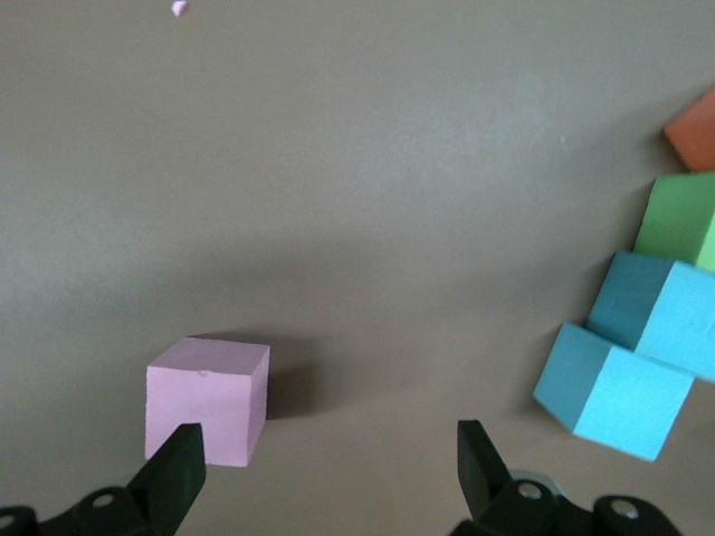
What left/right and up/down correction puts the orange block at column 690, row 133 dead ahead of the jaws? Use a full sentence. The planar move that aligns the end effector with the orange block at column 690, row 133 is 231 mm right and 135 mm up.
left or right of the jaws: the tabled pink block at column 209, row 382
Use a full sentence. From the hand's current position, the tabled pink block at column 209, row 382 is to the left.
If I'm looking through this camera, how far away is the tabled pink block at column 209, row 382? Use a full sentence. From the lens, the tabled pink block at column 209, row 382 is about 252 mm away.
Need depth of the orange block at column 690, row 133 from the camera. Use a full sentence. Measured from the camera, the orange block at column 690, row 133 is 283 mm away.
